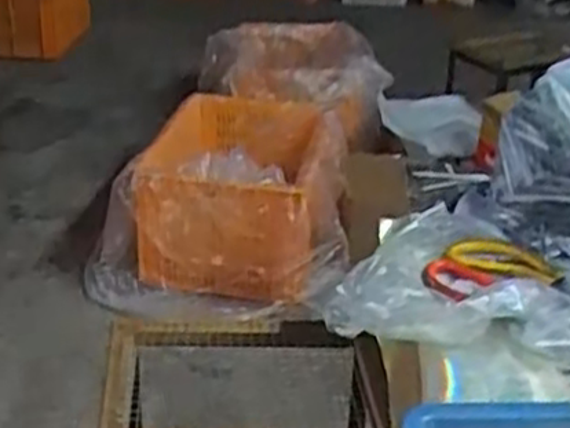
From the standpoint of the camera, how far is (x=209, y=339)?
1099 millimetres

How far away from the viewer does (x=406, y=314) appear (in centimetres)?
71.7

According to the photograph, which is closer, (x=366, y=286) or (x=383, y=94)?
(x=366, y=286)

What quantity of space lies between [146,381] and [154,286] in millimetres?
346

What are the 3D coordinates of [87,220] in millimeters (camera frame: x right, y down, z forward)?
(-441, 15, 1930)

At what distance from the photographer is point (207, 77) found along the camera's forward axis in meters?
2.374

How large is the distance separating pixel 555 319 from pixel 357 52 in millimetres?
1735

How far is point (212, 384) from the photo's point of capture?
145.1 cm

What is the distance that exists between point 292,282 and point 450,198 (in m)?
0.729

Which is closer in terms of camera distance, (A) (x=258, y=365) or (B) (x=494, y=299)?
(B) (x=494, y=299)

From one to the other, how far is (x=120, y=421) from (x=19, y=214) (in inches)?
49.78

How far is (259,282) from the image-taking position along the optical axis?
169.8 centimetres

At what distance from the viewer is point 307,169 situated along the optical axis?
1.609m

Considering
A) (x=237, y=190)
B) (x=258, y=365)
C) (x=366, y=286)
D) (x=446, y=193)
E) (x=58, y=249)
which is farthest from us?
(x=58, y=249)

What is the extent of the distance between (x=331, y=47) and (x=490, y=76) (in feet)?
1.432

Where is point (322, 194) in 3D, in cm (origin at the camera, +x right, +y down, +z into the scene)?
(7.1, -3.6, 164.8)

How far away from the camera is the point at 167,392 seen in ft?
4.726

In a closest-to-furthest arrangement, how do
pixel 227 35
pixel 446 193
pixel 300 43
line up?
pixel 446 193 → pixel 227 35 → pixel 300 43

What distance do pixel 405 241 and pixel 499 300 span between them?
0.514ft

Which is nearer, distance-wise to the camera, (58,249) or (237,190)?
(237,190)

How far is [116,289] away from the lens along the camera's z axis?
1.746 metres

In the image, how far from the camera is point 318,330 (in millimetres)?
1094

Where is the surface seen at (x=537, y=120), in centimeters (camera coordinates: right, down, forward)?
(24.5, -9.1, 86.2)
